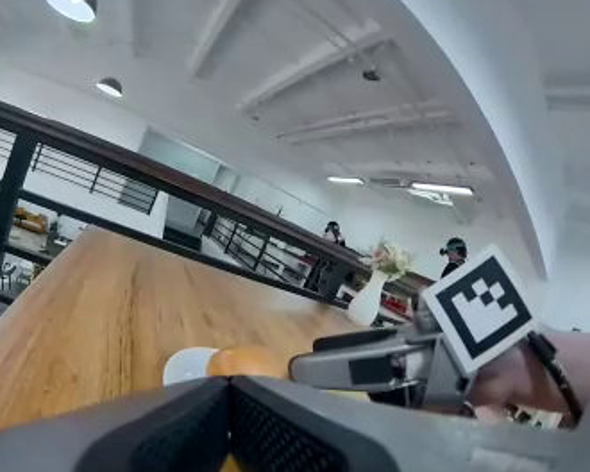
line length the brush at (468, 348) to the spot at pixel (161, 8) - not in view
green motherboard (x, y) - not in this picture
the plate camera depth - 26.5 centimeters
